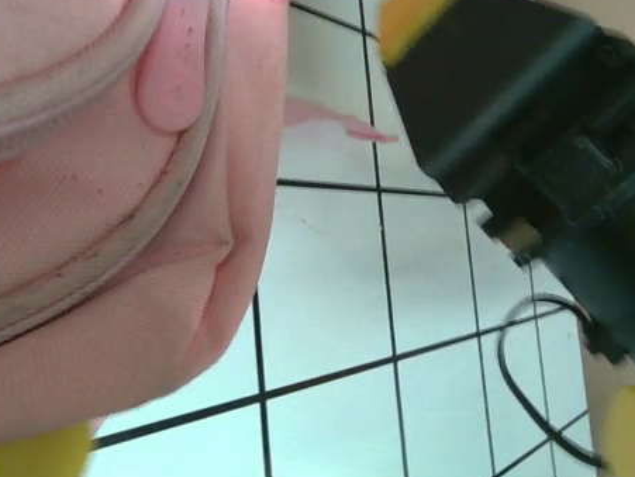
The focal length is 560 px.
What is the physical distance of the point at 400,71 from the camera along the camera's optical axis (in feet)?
0.529

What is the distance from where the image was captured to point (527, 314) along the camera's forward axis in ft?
1.510

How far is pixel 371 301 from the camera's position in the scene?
31.8cm

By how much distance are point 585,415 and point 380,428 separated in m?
0.311

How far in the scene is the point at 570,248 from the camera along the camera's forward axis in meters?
0.171

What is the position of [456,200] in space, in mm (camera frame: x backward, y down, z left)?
(-163, -11, -41)

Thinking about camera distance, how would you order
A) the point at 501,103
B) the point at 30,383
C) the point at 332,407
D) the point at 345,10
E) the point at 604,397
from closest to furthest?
the point at 30,383
the point at 501,103
the point at 332,407
the point at 345,10
the point at 604,397

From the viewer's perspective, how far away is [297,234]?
0.927ft

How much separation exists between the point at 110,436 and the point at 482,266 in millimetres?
292

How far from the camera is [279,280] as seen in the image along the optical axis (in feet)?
0.888

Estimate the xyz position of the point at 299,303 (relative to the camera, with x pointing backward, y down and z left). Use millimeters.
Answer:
(-279, 32, 9)

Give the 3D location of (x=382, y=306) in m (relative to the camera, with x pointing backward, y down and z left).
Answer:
(-0.325, 0.039, -0.038)

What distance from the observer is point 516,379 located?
43.2cm

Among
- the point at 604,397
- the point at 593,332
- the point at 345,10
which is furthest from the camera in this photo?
the point at 604,397

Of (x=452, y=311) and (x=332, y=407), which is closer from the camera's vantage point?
(x=332, y=407)

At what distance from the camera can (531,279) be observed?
18.58 inches

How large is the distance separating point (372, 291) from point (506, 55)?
19.1 centimetres

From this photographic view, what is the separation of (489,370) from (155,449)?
263 mm

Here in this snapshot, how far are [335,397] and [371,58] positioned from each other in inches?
7.98

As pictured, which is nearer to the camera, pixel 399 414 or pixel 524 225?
pixel 524 225

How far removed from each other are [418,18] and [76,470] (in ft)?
0.460

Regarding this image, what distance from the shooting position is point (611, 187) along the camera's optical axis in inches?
5.85

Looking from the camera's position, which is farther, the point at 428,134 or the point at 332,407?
the point at 332,407
